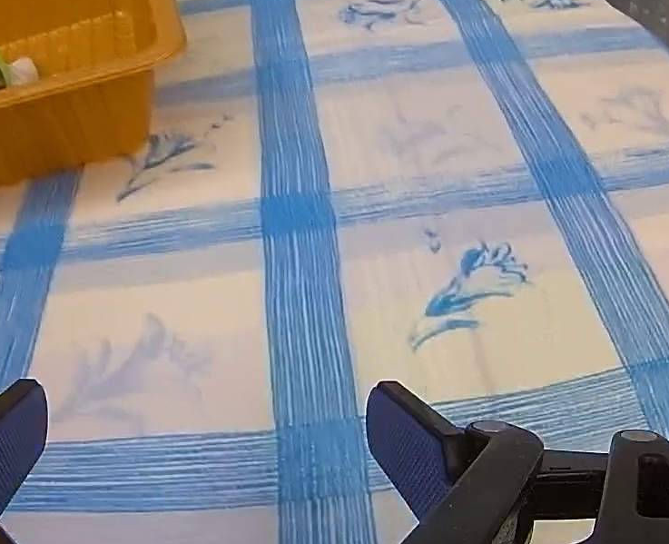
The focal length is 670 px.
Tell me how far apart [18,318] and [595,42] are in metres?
0.33

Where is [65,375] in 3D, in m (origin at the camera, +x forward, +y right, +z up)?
(0.225, -0.094, -0.038)

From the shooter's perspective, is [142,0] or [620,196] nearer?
[620,196]

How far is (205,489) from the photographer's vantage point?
7.58 inches

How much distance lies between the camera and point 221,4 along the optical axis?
421 mm

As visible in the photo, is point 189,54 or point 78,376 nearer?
point 78,376

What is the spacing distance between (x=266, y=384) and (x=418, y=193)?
0.11 meters

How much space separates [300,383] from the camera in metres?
0.22

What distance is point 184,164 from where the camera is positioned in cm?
30.5

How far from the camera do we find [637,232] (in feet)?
0.82

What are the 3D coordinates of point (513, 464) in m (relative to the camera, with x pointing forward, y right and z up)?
(0.086, 0.024, -0.025)

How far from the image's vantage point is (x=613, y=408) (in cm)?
20.0

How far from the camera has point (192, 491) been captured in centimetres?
19.2

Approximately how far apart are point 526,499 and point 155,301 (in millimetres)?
189

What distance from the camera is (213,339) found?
0.763ft

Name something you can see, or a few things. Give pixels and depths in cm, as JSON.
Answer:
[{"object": "tablecloth", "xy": [527, 147], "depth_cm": 29.3}]

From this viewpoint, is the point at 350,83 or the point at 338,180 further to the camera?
the point at 350,83

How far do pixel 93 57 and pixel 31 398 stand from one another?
321 millimetres
